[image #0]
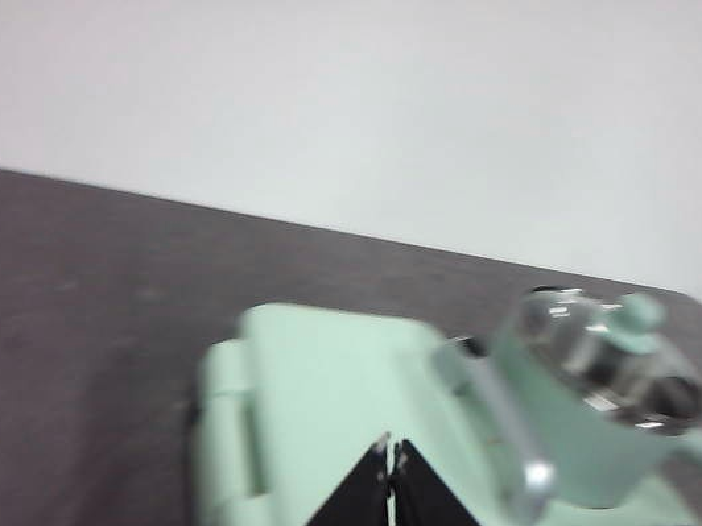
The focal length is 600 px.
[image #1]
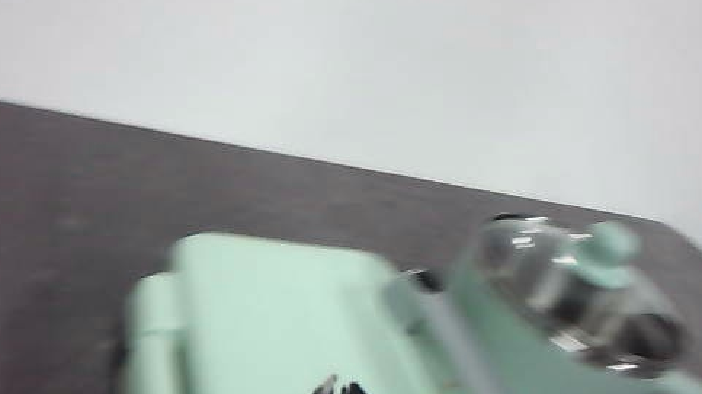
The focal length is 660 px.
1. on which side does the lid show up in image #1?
right
